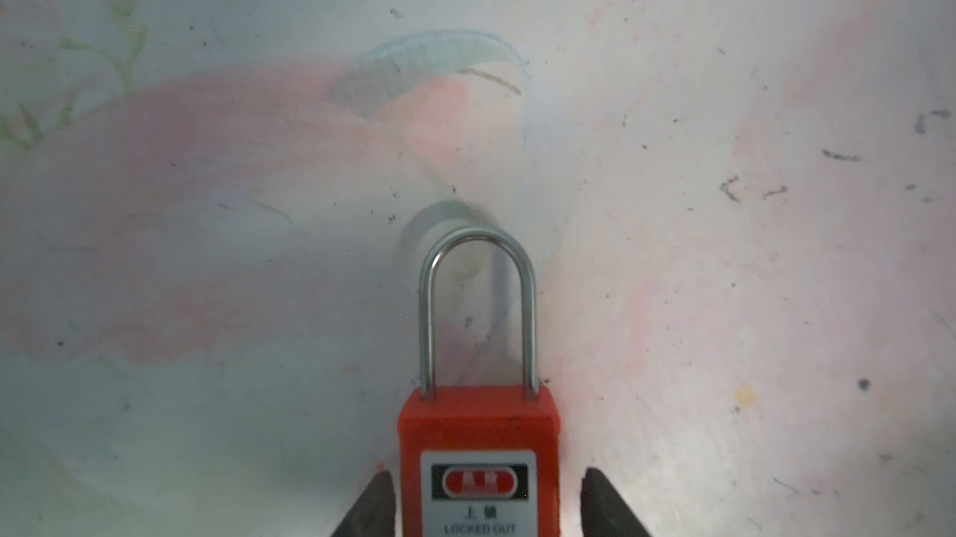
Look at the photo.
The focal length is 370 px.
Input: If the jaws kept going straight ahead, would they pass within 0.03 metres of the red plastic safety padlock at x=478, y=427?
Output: yep
